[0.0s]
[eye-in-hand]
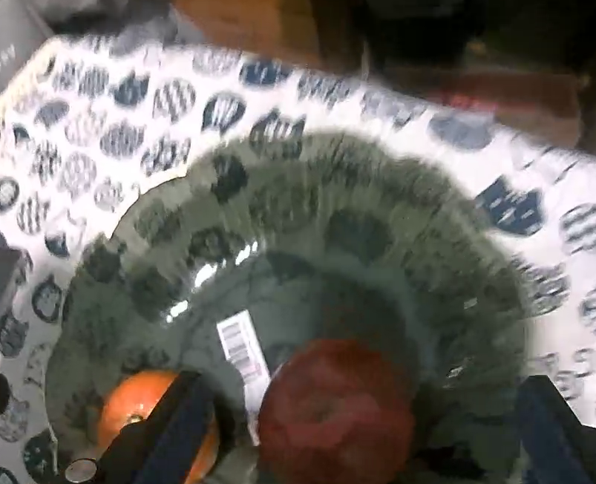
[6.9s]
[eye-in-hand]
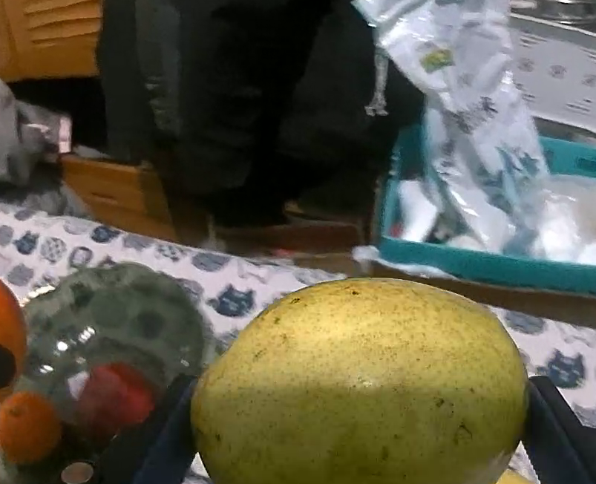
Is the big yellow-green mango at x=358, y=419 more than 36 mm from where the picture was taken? Yes.
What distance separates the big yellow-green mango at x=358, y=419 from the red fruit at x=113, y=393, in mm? 279 mm.
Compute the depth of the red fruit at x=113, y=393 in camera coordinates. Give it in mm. 305 mm.
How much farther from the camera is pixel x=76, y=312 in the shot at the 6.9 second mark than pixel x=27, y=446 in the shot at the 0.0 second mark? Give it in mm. 196 mm.
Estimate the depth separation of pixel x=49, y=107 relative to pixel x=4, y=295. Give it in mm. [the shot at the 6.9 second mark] 806 mm.
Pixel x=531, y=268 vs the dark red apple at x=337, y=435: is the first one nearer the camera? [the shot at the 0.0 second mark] No.
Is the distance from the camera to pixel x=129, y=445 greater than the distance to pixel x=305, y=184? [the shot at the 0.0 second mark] No.
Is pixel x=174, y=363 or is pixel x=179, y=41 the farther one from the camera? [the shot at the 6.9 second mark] Pixel x=179, y=41.
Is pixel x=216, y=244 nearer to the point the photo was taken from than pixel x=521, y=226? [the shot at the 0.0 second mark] No.
